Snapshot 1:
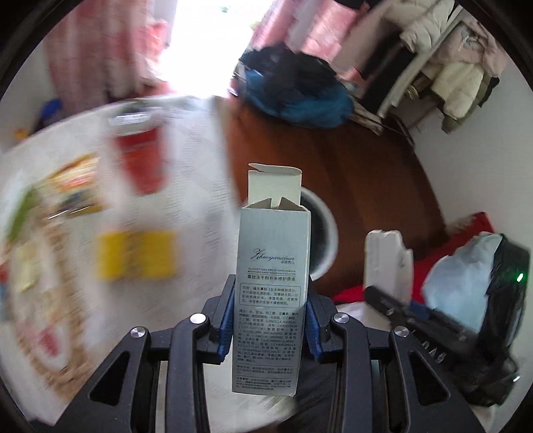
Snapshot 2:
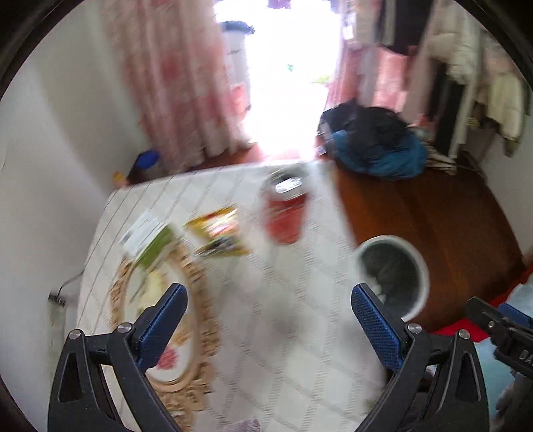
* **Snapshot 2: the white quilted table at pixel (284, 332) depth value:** 26.9 centimeters
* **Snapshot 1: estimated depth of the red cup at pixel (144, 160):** 18.0 centimeters
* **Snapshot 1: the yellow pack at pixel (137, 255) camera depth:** 21.4 centimeters
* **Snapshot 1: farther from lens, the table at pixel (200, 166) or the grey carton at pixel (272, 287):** The table
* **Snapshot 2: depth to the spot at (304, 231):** 36.0 centimeters
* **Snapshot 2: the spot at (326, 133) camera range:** 103.8 centimeters
